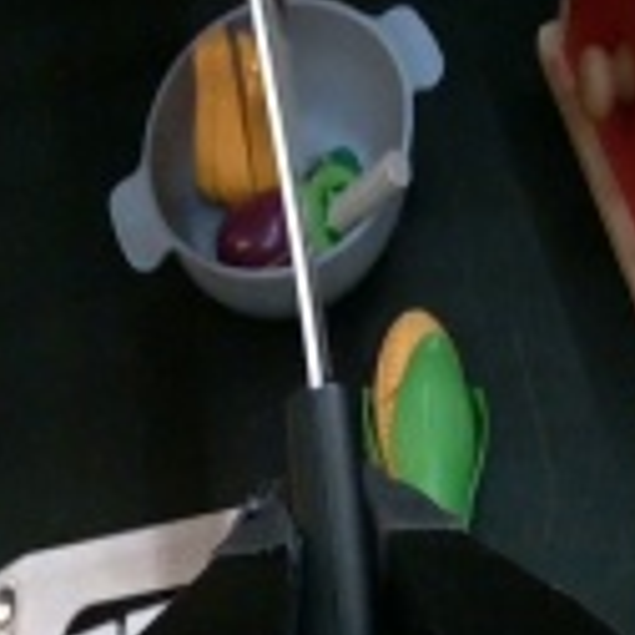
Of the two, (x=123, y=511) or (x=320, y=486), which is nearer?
(x=320, y=486)

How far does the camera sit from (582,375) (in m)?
0.351

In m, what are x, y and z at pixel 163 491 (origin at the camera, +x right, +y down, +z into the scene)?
(-0.069, 0.059, 0.350)

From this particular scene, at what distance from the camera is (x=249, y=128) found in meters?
0.366

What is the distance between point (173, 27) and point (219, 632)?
0.415m

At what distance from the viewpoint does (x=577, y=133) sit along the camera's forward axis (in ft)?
1.280

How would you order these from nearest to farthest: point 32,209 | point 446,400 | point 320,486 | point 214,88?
point 320,486
point 446,400
point 214,88
point 32,209

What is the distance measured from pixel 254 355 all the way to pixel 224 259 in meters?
0.036

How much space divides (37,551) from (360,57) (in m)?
0.224

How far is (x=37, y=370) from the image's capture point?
1.264ft

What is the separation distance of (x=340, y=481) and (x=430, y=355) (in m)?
0.216

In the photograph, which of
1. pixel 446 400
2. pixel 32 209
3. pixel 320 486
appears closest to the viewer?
pixel 320 486

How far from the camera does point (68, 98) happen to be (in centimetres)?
45.9

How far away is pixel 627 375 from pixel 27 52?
0.361 meters

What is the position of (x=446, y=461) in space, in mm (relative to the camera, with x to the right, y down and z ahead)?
(50, 42, 307)

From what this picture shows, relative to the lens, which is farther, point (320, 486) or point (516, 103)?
point (516, 103)

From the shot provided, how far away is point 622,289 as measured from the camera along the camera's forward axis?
36.5cm

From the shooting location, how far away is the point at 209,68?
0.366 m

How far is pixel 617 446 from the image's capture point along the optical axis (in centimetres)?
33.6

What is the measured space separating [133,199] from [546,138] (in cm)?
20.3

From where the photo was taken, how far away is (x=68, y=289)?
40.3 centimetres

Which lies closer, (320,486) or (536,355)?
(320,486)

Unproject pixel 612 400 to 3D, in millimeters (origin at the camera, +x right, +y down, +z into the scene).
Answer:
(128, 27, 344)
